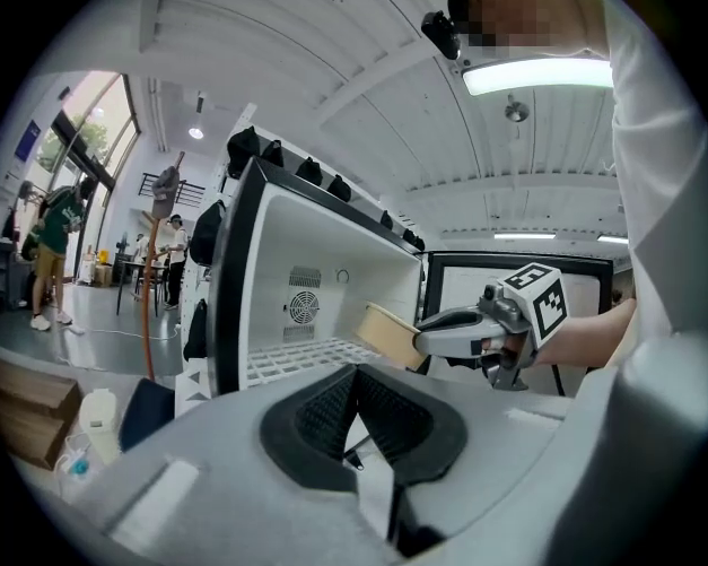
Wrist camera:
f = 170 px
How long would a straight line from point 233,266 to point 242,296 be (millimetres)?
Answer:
28
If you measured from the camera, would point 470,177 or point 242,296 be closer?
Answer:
point 242,296
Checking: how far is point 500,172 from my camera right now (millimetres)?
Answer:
1629
